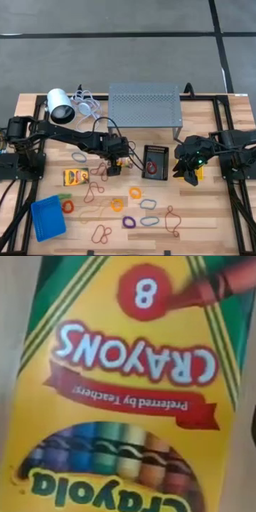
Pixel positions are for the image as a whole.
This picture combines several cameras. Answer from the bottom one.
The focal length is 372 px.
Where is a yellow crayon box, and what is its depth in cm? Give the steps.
Pixel: (126, 399)
Endpoints: (16, 387), (231, 426)
Size in pixels = sqrt((231 - 16)**2 + (426 - 387)**2) = 219 px
Actual size ~ 7.0 cm
Depth = focal length * actual size / size in pixels = 372 * 7.0 / 219 = 11.9 cm
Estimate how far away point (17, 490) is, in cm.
12.1
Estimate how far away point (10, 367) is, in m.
0.13
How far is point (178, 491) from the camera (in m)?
0.12
